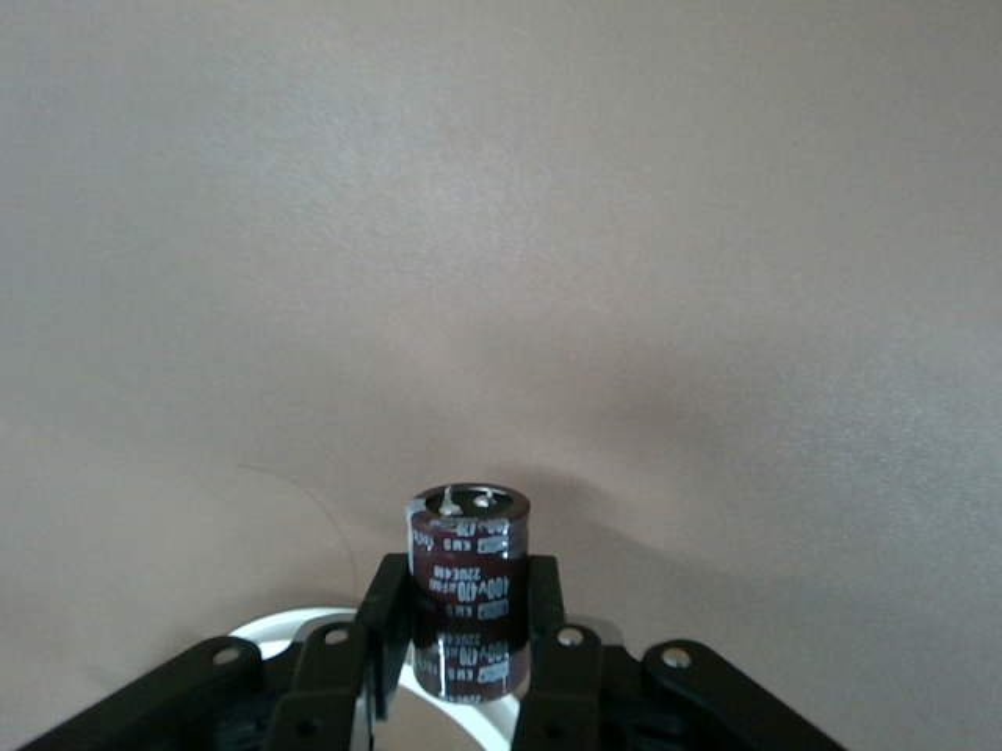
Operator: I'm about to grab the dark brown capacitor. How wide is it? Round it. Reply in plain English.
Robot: The width of the dark brown capacitor is 3 cm.
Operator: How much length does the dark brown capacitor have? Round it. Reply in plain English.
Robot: Judging from the image, the dark brown capacitor is about 5 cm long.
